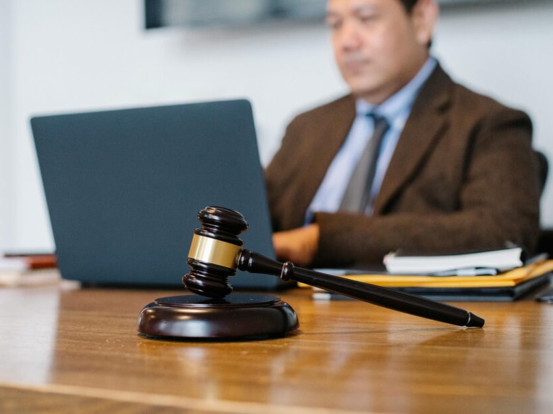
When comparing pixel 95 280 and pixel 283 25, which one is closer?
pixel 95 280

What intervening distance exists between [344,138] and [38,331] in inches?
53.7

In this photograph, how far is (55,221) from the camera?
43.6 inches

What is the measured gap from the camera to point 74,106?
9.61ft

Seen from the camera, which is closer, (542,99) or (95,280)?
(95,280)

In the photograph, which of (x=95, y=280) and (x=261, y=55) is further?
(x=261, y=55)

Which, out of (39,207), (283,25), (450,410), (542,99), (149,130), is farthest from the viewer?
(39,207)

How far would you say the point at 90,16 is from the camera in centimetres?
291

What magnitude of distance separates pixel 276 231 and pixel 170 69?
46.4 inches

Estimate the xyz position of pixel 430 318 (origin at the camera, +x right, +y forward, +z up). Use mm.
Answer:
(135, 601, -97)

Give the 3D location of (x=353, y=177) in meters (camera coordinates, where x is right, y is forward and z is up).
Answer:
(0.20, 1.77, 0.08)

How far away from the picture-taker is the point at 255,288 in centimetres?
106

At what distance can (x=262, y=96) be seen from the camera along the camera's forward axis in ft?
8.39

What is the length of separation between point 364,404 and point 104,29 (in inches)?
109

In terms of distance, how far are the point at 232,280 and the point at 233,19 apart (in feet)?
5.49

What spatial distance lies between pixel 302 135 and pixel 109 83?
115cm

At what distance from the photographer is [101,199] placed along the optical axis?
104 centimetres

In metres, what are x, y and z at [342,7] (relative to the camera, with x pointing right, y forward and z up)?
(0.18, 1.87, 0.54)

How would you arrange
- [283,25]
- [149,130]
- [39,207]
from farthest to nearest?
[39,207] > [283,25] > [149,130]

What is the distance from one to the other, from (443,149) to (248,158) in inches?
33.7

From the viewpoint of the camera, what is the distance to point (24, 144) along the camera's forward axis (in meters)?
3.08

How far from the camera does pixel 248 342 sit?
55cm

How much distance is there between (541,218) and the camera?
216 cm
